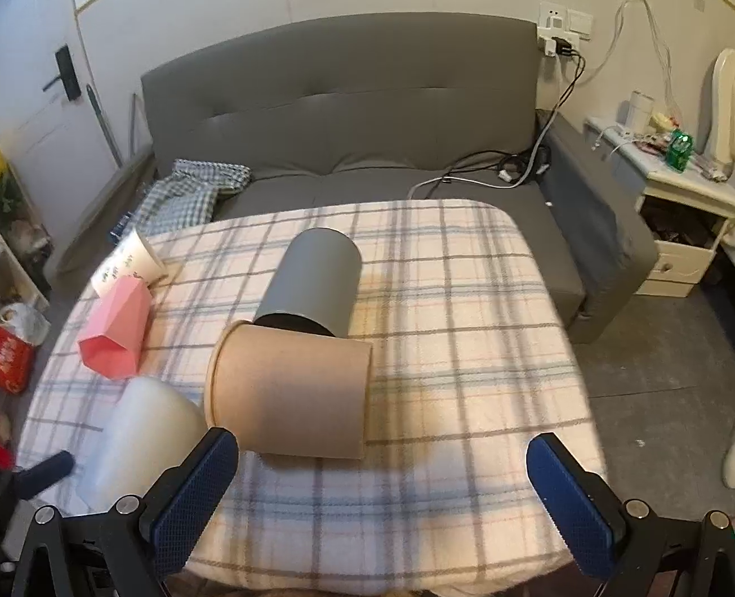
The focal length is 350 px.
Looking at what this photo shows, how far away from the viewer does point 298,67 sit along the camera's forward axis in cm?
76.1

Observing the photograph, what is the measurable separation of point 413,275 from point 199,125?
92.2 centimetres

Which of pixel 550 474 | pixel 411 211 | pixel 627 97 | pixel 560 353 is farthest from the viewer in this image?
pixel 627 97

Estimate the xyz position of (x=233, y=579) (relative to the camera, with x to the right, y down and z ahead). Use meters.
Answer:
(-0.092, 0.180, 0.158)

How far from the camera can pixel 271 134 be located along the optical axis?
881mm

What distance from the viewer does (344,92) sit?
79.9cm

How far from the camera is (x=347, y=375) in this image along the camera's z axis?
180mm

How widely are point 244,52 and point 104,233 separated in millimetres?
637

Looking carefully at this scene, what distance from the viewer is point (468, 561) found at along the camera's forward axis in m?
0.158

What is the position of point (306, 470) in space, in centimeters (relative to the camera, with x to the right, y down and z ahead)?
(-4.3, 11.6, 21.3)

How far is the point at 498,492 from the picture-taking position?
0.187m

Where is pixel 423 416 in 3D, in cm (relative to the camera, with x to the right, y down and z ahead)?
(3.9, 8.3, 23.3)

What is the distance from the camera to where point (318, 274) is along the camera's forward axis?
0.249m

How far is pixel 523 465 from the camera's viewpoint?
0.197 m

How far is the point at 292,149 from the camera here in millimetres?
908

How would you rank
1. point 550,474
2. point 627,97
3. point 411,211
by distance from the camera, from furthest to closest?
point 627,97
point 411,211
point 550,474

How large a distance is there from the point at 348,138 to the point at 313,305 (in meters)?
0.784

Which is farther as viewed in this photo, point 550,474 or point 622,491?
point 622,491

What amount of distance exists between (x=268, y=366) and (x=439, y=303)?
0.175 m

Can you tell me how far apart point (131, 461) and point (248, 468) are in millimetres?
86

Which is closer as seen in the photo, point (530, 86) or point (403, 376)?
point (403, 376)

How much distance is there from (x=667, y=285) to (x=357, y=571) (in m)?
1.279

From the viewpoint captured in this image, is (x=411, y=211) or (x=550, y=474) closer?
(x=550, y=474)
